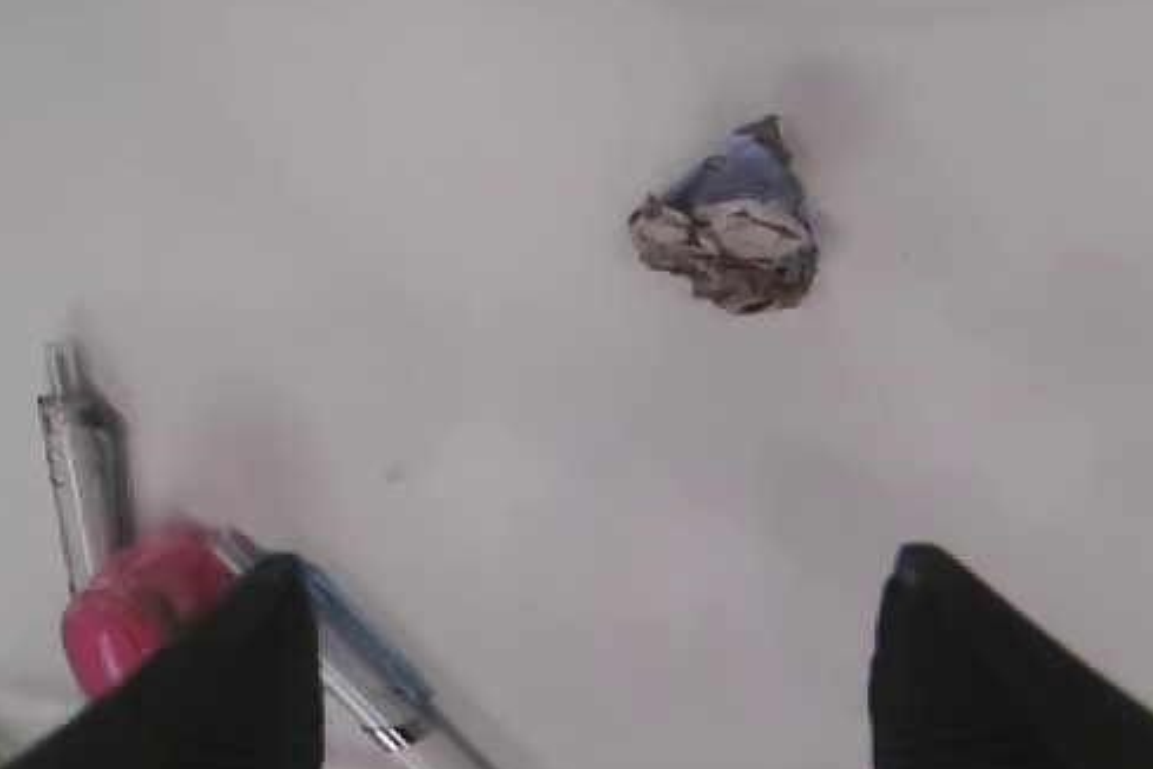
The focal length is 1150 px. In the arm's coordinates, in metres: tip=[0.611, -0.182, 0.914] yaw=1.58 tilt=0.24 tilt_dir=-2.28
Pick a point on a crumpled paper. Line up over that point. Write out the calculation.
Crumpled paper: pixel (729, 227)
Going straight down, the gripper lands at: (688, 307)
Gap right in the image ≈ 0.009 m
Gap up in the image ≈ 0.019 m
Image right, in the arm's axes = (cos(yaw), sin(yaw)) = (cos(1.58), sin(1.58)) = (-0.009, 1.000)
Image up, in the arm's axes = (-sin(yaw), cos(yaw)) = (-1.000, -0.009)
Move = gap right × image right + gap up × image up = 0.009 × (-0.009, 1.000) + 0.019 × (-1.000, -0.009) = (-0.019, 0.009) m
New position = tip + move = (0.611, -0.182) + (-0.019, 0.009) = (0.592, -0.173) m
Distance to move = √((-0.019)² + 0.009²) = 0.021 m
Lined up to begin with (within 0.02 m)? 0.021 ≥ 0.02, so no
